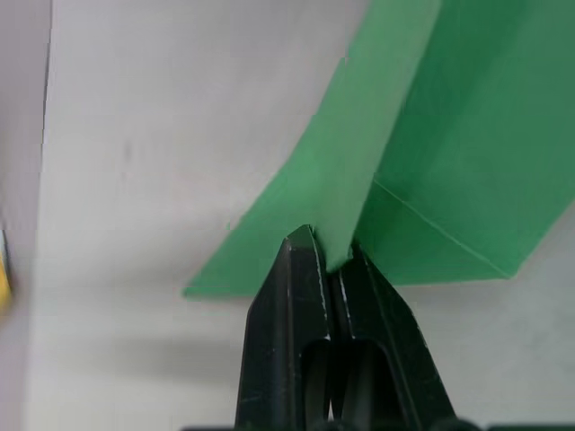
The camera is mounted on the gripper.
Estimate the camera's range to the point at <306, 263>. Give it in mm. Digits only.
70

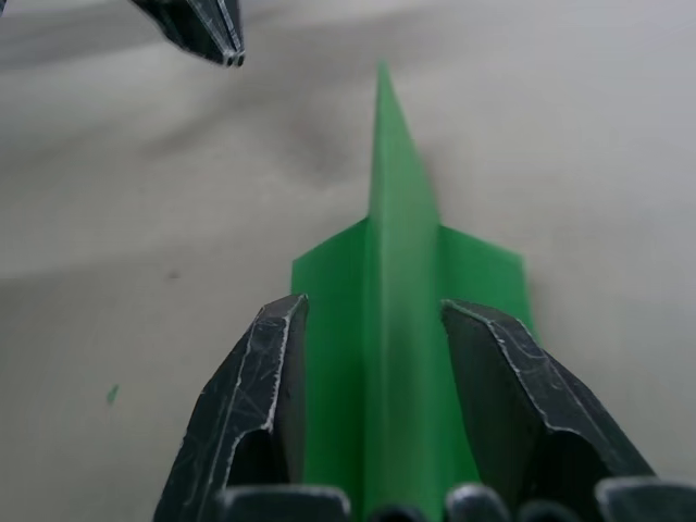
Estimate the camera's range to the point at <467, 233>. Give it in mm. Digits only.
157

